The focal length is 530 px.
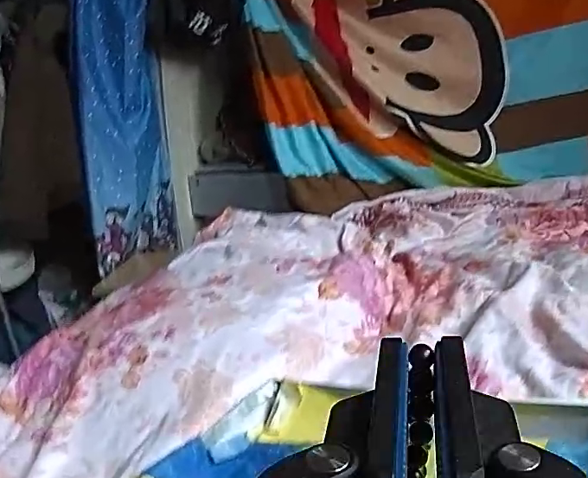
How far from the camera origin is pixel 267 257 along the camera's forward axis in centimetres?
88.5

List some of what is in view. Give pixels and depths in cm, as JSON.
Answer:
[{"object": "striped monkey blanket", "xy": [476, 24], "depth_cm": 146.2}]

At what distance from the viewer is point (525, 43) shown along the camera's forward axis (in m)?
1.427

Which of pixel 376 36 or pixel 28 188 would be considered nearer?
pixel 28 188

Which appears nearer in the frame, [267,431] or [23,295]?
[267,431]

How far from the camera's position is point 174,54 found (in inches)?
62.54

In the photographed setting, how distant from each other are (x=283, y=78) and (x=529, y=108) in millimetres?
751

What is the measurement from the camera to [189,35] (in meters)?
1.468

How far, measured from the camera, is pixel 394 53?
158.9cm

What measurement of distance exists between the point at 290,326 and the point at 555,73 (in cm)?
124.0

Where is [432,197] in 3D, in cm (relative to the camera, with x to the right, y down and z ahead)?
(35.9, -10.8, 134.5)

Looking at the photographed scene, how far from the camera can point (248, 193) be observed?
1.570 meters

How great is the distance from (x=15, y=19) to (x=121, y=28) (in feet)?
1.024

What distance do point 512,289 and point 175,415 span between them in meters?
0.505

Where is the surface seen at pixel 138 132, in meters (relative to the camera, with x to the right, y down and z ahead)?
(-0.428, -0.278, 1.381)

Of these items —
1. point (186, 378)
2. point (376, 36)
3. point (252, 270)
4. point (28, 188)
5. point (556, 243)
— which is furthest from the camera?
point (376, 36)

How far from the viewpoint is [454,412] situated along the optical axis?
8.9 cm

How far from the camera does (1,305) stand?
1160 millimetres
